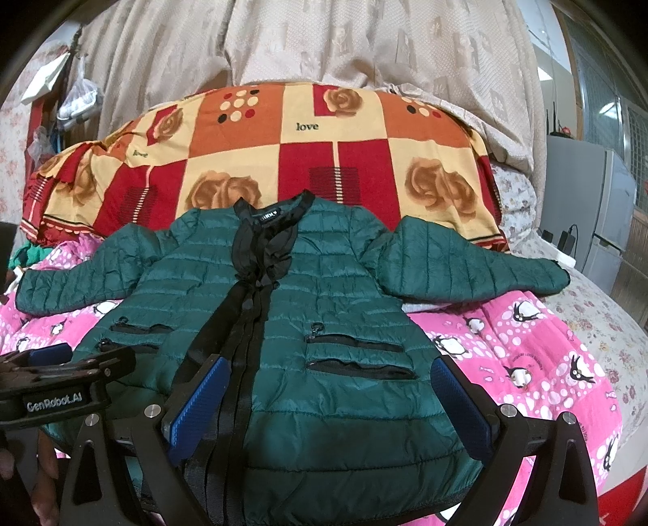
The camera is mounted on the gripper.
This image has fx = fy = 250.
Would you say the surface at <510, 386> sits under 100 millimeters away from the camera? True or false?
false
Which of the surface at <182, 130> and the surface at <142, 272> is at the front, depth-wise?
surface at <142, 272>
What's the distance from my viewpoint to the surface at <304, 205>? I need it in mm. Digits only.
468
